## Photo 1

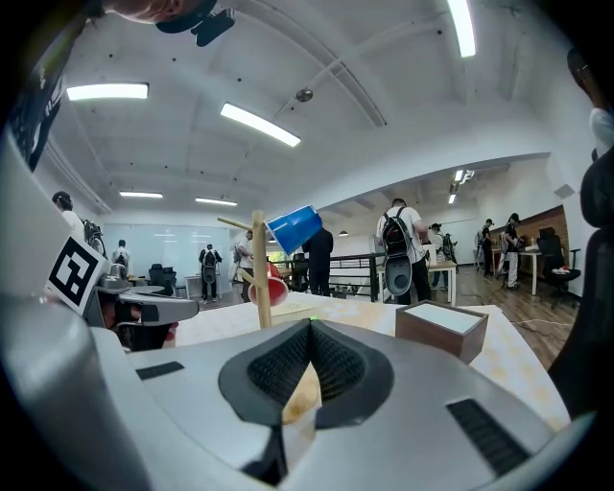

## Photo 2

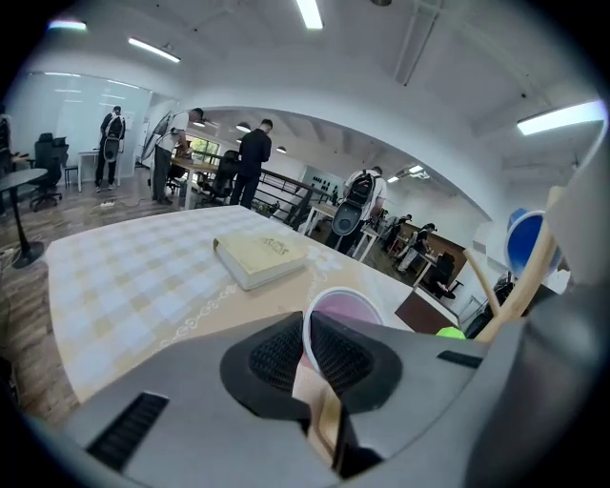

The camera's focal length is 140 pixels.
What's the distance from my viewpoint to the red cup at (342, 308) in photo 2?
I'd estimate 0.12 m.
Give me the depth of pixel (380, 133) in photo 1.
Pixel (380, 133) in photo 1 sits about 2.30 m away.
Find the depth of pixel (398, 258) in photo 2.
Looks like 4.04 m.
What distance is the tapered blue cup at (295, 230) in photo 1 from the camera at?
Looks like 0.22 m.
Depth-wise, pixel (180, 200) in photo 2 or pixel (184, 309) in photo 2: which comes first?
Looks like pixel (184, 309) in photo 2.
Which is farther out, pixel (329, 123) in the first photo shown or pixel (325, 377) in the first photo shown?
Pixel (329, 123) in the first photo shown is the farther one.
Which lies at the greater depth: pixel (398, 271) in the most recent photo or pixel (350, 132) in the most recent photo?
pixel (398, 271) in the most recent photo
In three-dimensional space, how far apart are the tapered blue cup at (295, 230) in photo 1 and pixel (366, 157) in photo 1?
About 3.19 m, straight-line.
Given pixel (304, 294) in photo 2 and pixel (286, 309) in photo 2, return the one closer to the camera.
Pixel (286, 309) in photo 2.
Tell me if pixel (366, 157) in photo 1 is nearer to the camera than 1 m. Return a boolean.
false
